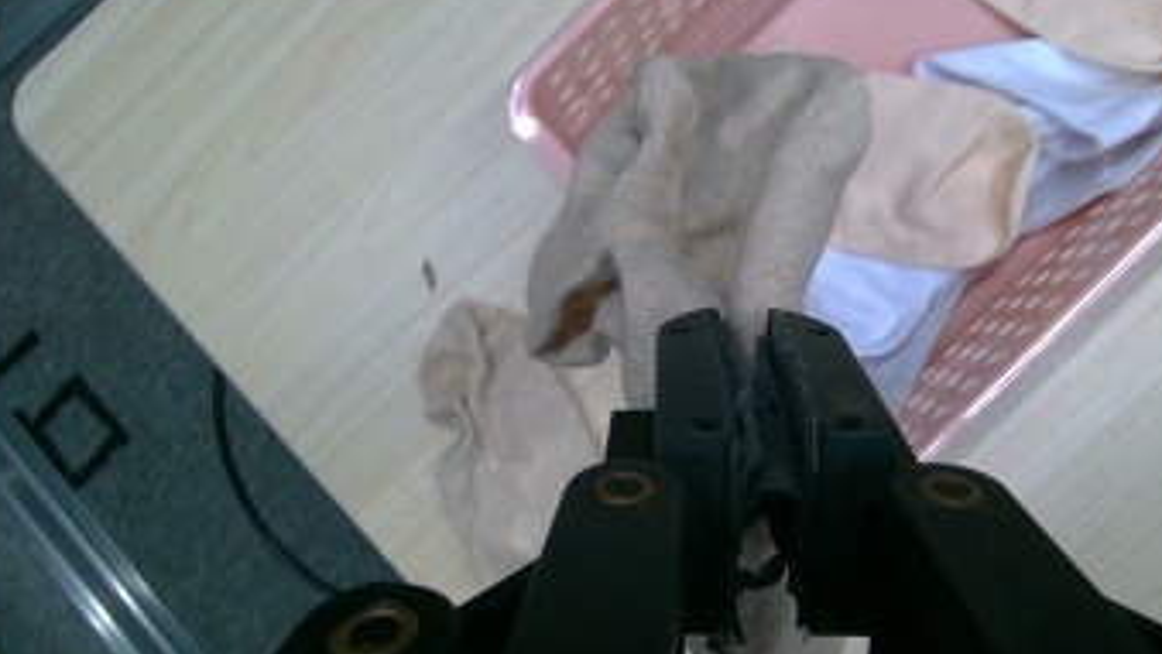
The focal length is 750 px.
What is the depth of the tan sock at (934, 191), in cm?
32.6
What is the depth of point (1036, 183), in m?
0.338
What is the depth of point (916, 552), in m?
0.067
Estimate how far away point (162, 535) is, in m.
1.026
